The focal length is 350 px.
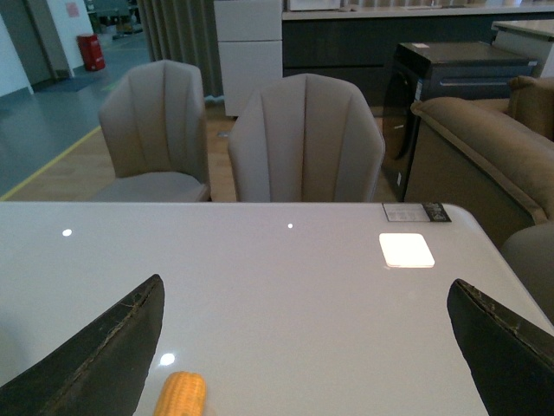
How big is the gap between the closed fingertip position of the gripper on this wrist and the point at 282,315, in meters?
0.468

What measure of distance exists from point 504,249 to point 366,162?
1.375 feet

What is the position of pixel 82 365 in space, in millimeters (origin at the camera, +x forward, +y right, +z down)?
(66, -37, 29)

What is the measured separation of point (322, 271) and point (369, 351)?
17.7 cm

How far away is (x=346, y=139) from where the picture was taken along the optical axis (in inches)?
39.57

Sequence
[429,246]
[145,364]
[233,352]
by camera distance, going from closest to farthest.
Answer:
[145,364], [233,352], [429,246]

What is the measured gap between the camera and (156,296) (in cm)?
9.3

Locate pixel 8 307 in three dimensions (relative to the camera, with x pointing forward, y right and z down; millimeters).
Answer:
(560, -441, 156)

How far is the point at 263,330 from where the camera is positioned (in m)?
0.520

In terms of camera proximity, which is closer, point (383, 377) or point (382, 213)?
point (383, 377)

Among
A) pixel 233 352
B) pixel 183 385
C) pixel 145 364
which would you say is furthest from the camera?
pixel 233 352

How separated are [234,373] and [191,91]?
1.028 m

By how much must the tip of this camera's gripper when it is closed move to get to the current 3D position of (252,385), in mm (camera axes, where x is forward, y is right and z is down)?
(337, -40, 198)

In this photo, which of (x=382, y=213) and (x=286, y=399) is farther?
(x=382, y=213)

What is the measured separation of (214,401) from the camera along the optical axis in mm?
414

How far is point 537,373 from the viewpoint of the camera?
7.0 cm

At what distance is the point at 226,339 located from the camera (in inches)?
19.85

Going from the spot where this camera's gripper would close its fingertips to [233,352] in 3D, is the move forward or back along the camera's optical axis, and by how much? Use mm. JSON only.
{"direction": "forward", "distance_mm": 383}

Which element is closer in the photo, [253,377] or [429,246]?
[253,377]

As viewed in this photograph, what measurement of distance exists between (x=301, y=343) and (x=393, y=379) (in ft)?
0.429

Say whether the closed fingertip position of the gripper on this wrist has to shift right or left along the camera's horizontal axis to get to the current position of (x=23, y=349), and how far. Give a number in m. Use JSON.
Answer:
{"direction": "left", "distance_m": 0.371}

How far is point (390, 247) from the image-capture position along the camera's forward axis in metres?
0.686

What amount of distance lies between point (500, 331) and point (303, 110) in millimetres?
993

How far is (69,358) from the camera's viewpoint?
67mm

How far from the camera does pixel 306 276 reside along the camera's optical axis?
62.4cm

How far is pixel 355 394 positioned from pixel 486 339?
0.407 m

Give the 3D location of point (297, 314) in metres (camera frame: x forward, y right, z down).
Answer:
(0.547, 0.032, 0.162)
